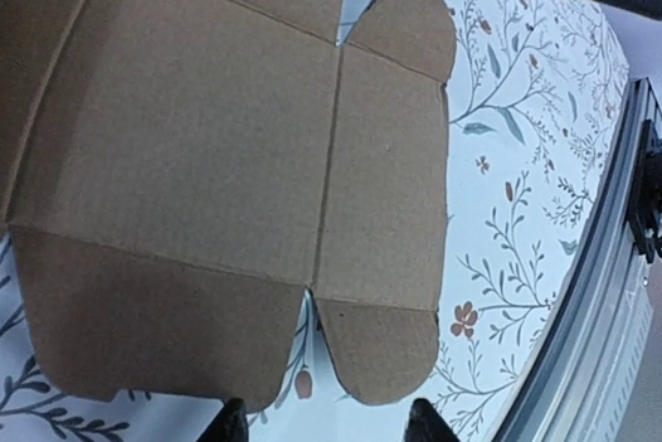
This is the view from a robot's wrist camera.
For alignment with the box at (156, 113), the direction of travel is left.
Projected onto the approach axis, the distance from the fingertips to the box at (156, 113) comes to 7 cm.
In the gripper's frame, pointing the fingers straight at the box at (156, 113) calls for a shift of 6 cm to the left and 6 cm up.
